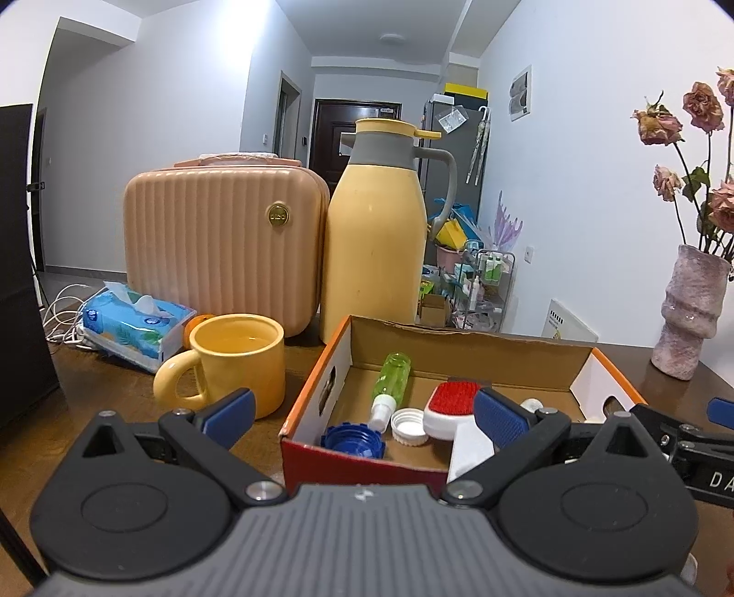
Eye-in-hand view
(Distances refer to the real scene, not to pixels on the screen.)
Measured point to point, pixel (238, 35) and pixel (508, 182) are 2.39 m apart.
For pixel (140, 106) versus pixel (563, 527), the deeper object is pixel (140, 106).
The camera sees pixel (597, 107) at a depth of 0.97 m.
